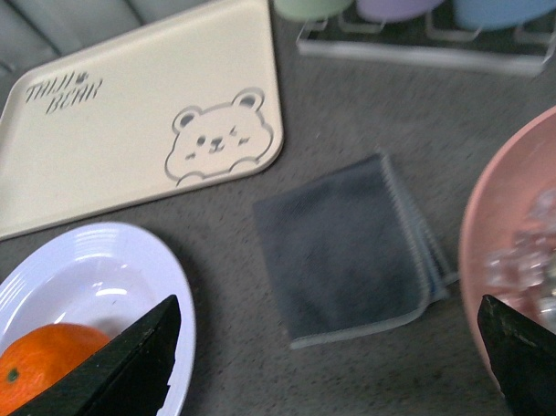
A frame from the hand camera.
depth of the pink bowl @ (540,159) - 7.4 inches
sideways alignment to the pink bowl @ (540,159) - Right: 4.8 inches
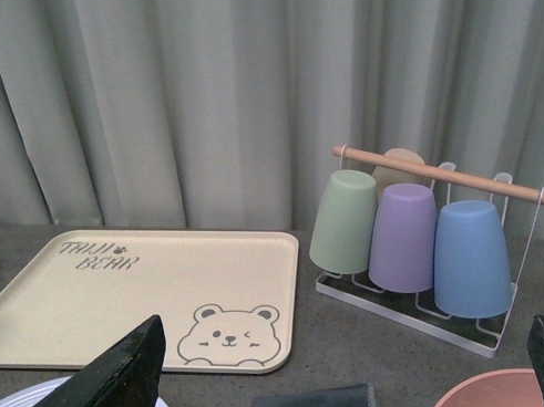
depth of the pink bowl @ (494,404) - 13.4 inches
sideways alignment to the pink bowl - Right: 5.6 inches
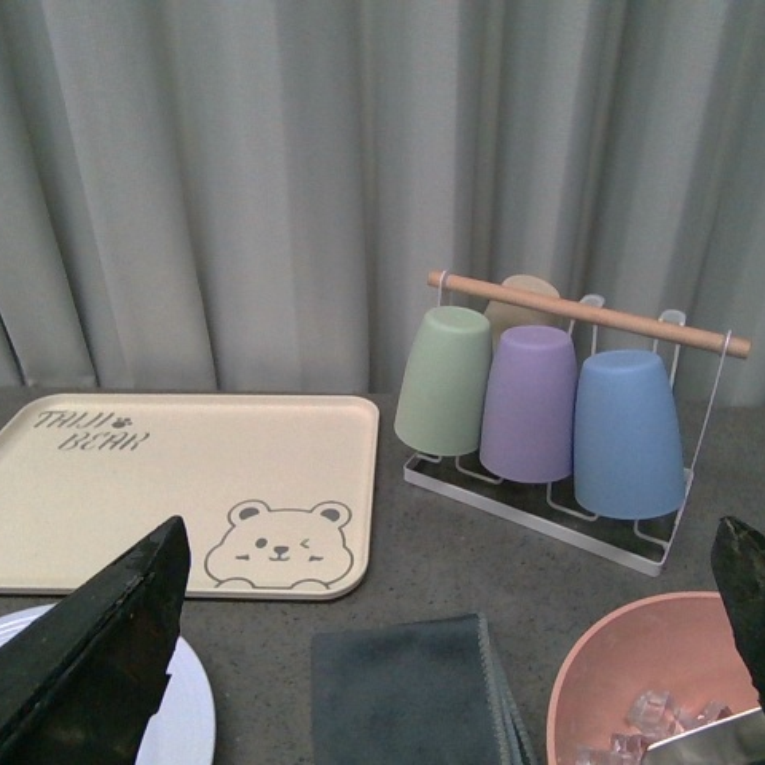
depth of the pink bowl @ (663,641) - 13.4 inches
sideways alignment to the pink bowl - Right: 5.6 inches
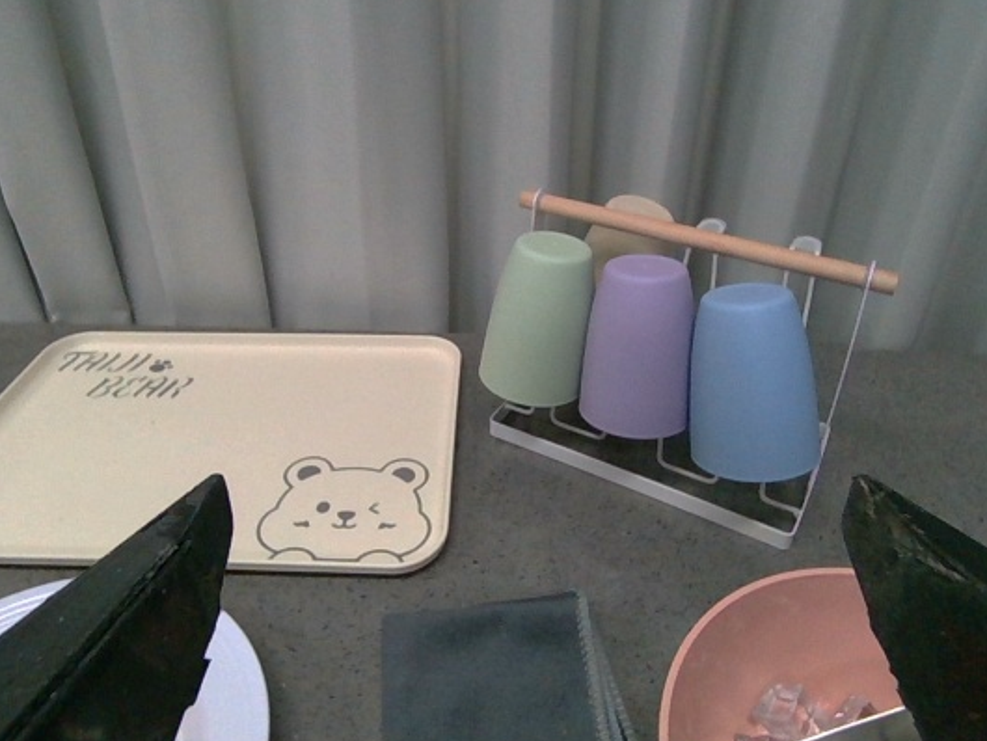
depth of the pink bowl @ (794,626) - 13.4 inches
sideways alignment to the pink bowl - Right: 5.7 inches
